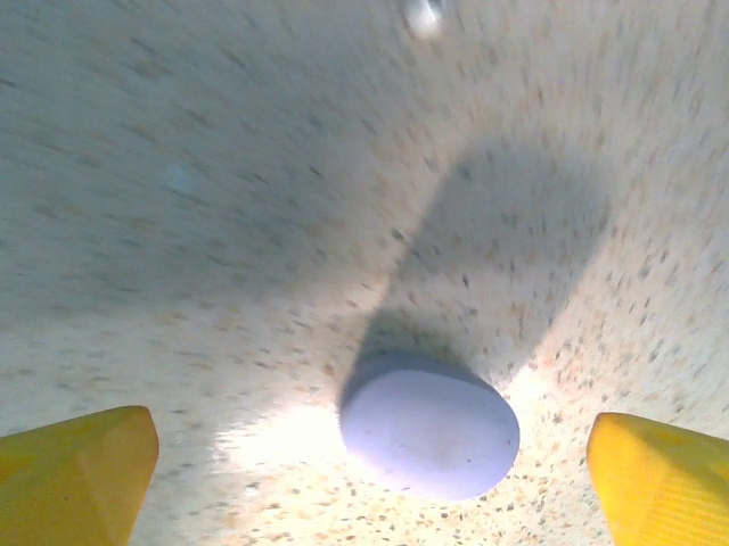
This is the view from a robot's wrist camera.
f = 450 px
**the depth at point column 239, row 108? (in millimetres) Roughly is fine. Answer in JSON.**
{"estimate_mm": 137}

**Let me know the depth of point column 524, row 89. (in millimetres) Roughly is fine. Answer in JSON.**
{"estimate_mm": 150}

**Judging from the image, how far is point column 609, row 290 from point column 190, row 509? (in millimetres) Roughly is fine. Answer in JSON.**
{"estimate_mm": 172}

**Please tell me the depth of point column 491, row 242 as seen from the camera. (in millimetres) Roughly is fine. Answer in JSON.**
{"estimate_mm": 156}

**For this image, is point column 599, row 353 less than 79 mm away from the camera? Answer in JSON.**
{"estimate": false}

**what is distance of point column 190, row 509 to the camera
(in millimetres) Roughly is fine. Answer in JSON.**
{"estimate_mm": 154}

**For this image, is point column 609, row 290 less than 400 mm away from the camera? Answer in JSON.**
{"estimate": true}

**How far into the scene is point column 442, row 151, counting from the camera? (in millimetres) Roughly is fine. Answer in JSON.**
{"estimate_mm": 149}

